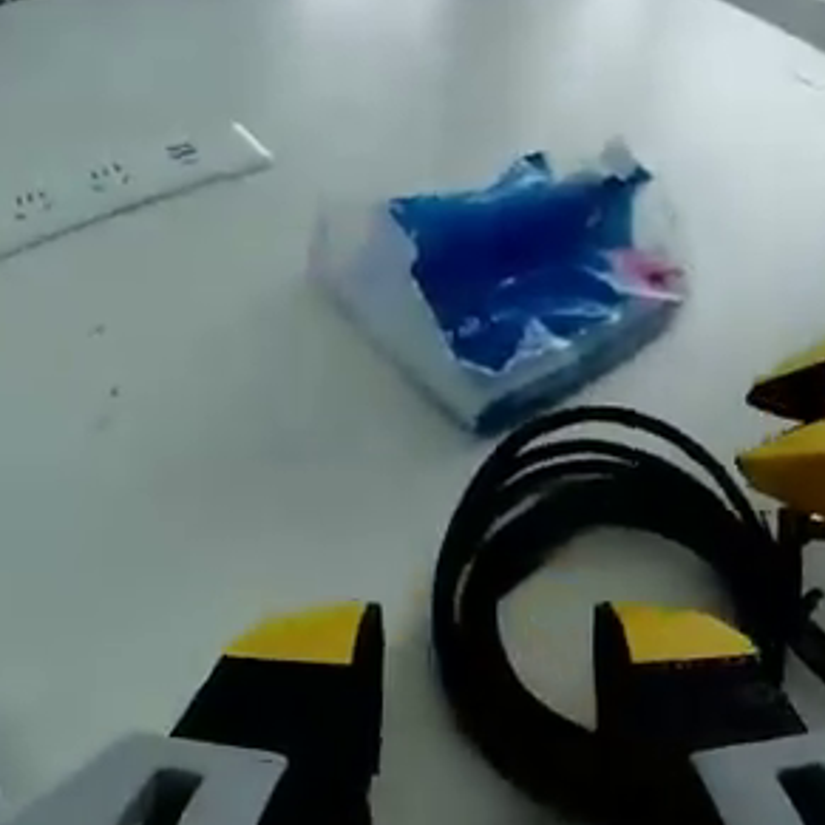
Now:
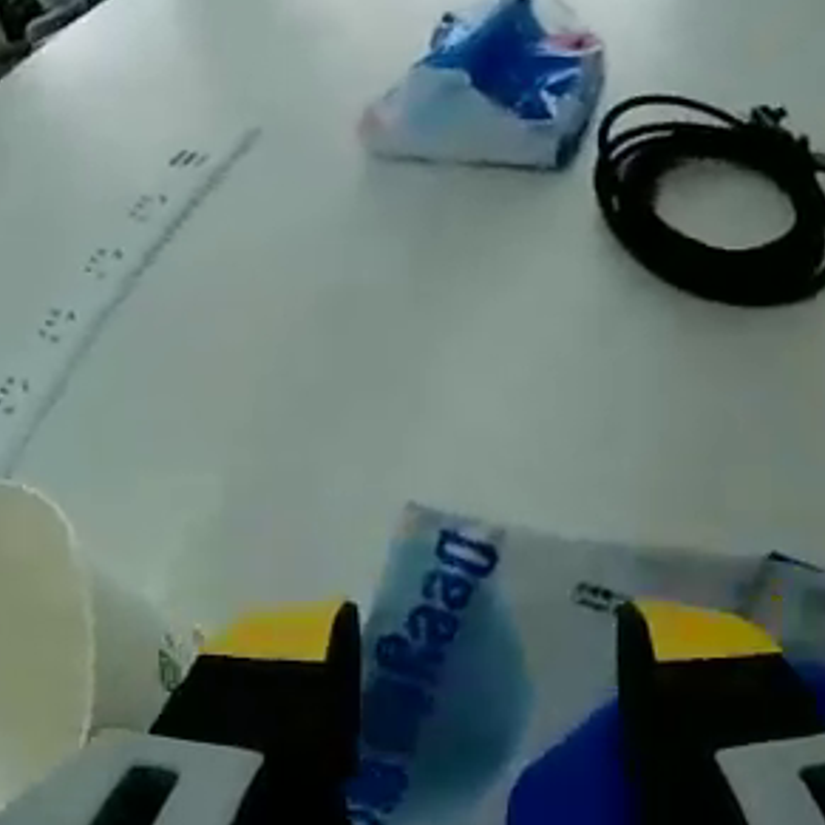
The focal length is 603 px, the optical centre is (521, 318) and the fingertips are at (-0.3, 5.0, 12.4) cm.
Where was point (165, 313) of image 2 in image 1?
[19, 298]
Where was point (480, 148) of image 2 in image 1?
[410, 348]
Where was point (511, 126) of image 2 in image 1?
[440, 349]
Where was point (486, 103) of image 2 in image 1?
[422, 301]
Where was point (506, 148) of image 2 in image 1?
[435, 368]
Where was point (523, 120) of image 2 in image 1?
[453, 352]
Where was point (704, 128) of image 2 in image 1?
[695, 491]
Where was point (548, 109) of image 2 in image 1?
[514, 350]
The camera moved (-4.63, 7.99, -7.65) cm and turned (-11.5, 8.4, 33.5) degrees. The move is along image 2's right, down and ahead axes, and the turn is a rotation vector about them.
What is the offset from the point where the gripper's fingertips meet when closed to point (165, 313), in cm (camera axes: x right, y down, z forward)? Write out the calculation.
In image 1: (19, 298)
Lens distortion: too large to triangulate
Depth ≈ 24.9 cm
Right of the camera ≈ -16.8 cm
Down from the camera ≈ -0.3 cm
From the fingertips = (right, down, depth) - fingertips = (-16.8, -0.3, 24.9) - (-0.3, 5.0, 12.4) = (-16.5, -5.3, 12.5) cm
Would the fingertips close on that exact spot? no
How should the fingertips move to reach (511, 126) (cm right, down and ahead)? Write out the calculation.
In image 1: (440, 349)
Lens distortion: small
Corrected for the turn = (440, 349) rotated by (11.5, -8.4, -33.5) degrees = (349, 300)
Shift in y = 300 - 126 = 174 px
Pixels from centre = 300 - 318 = -18 px
Depth = (focal length * move down - pixels from centre * move ahead) / shift = (603 * 7.99 - (-18) * (-7.65)) / 174 = (4817.97 - 137.7) / 174 = 4680.27 / 174 = 26.9 cm
Right of the camera ≈ -0.4 cm
Down from the camera ≈ -8.9 cm
From the fingertips = (right, down, depth) - fingertips = (-0.4, -8.9, 26.9) - (-0.3, 5.0, 12.4) = (-0.1, -13.9, 14.5) cm
Would the fingertips close on that exact spot? no
